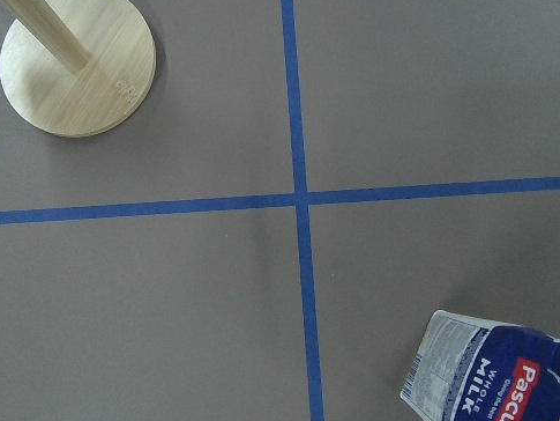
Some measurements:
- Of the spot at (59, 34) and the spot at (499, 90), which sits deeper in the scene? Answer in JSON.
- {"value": "spot at (499, 90)"}
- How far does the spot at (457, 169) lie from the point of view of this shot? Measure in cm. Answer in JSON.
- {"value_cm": 42.3}
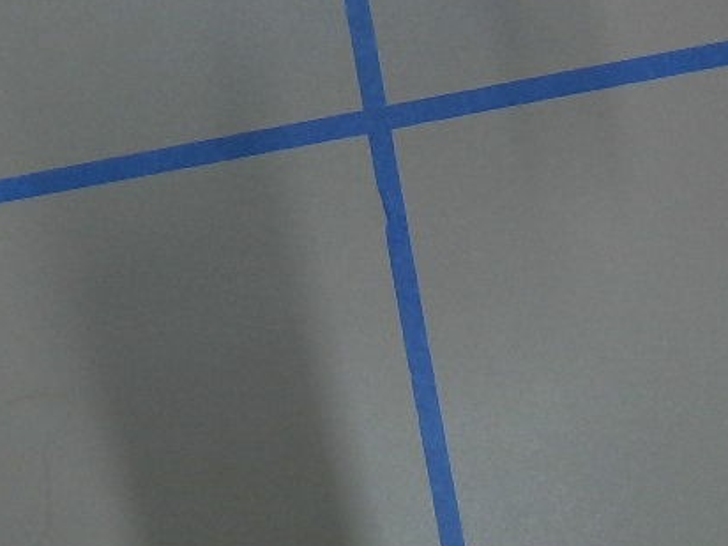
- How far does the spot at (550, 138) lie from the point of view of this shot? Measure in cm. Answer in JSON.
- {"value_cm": 34.0}
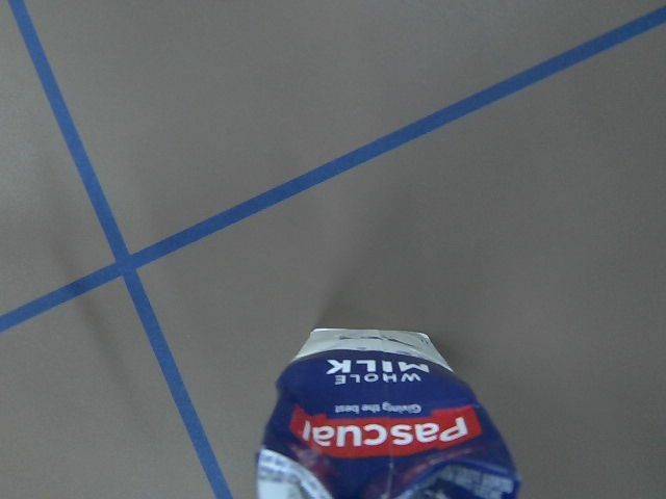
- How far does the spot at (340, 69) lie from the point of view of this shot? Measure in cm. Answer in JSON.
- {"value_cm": 31.5}
